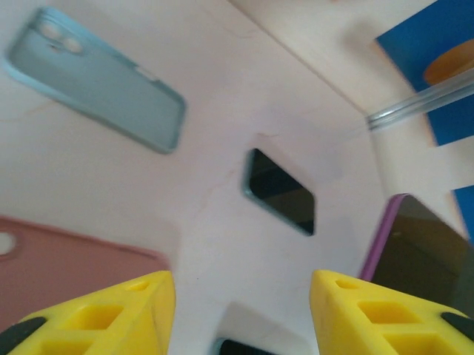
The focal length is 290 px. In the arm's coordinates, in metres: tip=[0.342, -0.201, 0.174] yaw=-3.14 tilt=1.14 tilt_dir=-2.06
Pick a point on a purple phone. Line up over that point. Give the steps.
Purple phone: pixel (422, 252)
Spot straight below the gripper: (75, 308)
Offset right in the image ~ 0.128 m
Offset up in the image ~ 0.026 m
Image right, in the arm's axes = (cos(yaw), sin(yaw)) = (cos(-3.14), sin(-3.14)) = (-1.000, -0.002)
Image up, in the arm's axes = (-sin(yaw), cos(yaw)) = (0.002, -1.000)
Move = offset right * image right + offset up * image up = 0.128 * (-1.000, -0.002) + 0.026 * (0.002, -1.000) = (-0.128, -0.026) m
Goal = tip + move = (0.342, -0.201) + (-0.128, -0.026) = (0.214, -0.227) m
Distance to move = sqrt((-0.128)**2 + (-0.026)**2) = 0.131 m
Lined up before moving (within 0.02 m)? 0.131 >= 0.02, so no
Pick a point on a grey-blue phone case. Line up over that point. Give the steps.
Grey-blue phone case: pixel (97, 89)
Spot straight below the gripper: (75, 308)
Offset right in the image ~ -0.026 m, ignoring height (the point only appears right of the landing spot because of the viewpoint)
Offset up in the image ~ 0.174 m
Image right, in the arm's axes = (cos(yaw), sin(yaw)) = (cos(-3.14), sin(-3.14)) = (-1.000, -0.002)
Image up, in the arm's axes = (-sin(yaw), cos(yaw)) = (0.002, -1.000)
Move = offset right * image right + offset up * image up = -0.026 * (-1.000, -0.002) + 0.174 * (0.002, -1.000) = (0.026, -0.174) m
Goal = tip + move = (0.342, -0.201) + (0.026, -0.174) = (0.368, -0.375) m
Distance to move = sqrt(0.026**2 + (-0.174)**2) = 0.176 m
Lined up before moving (within 0.02 m)? 0.176 >= 0.02, so no
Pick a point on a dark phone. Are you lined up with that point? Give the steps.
Dark phone: pixel (281, 191)
Spot straight below the gripper: (75, 308)
Offset right in the image ~ 0.217 m
Offset up in the image ~ 0.151 m
Image right, in the arm's axes = (cos(yaw), sin(yaw)) = (cos(-3.14), sin(-3.14)) = (-1.000, -0.002)
Image up, in the arm's axes = (-sin(yaw), cos(yaw)) = (0.002, -1.000)
Move = offset right * image right + offset up * image up = 0.217 * (-1.000, -0.002) + 0.151 * (0.002, -1.000) = (-0.217, -0.151) m
Goal = tip + move = (0.342, -0.201) + (-0.217, -0.151) = (0.125, -0.352) m
Distance to move = sqrt((-0.217)**2 + (-0.151)**2) = 0.264 m
Lined up (within 0.02 m)? 0.264 >= 0.02, so no
